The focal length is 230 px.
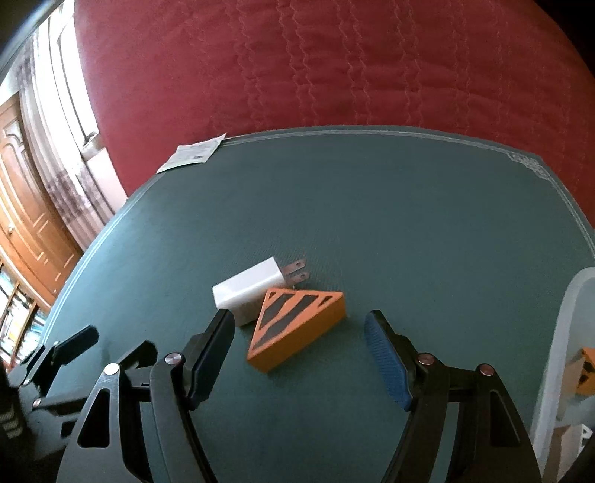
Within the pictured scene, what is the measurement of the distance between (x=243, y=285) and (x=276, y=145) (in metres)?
0.285

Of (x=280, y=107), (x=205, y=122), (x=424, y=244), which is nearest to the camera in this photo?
(x=424, y=244)

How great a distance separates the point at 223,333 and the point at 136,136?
2.363 ft

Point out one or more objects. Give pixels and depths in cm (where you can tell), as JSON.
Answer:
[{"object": "red quilted cover", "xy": [335, 63], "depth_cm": 30.1}, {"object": "wooden panelled door", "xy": [26, 208]}]

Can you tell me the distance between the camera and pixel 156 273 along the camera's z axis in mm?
202

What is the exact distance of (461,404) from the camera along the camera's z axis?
54 millimetres

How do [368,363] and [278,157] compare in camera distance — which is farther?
[278,157]

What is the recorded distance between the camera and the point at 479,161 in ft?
0.738

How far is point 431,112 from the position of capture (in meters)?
0.308

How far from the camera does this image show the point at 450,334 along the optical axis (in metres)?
0.111

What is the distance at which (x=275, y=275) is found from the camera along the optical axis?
0.429ft

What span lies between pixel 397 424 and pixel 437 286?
94mm

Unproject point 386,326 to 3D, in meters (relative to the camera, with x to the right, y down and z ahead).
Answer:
(0.041, 0.034, 0.093)

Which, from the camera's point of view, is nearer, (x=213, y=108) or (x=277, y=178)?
(x=277, y=178)

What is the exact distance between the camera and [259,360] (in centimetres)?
11.1

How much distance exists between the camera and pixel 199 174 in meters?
0.337

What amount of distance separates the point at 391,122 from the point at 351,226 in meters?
0.302

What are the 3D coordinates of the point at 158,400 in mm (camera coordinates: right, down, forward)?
(-42, 46, 50)
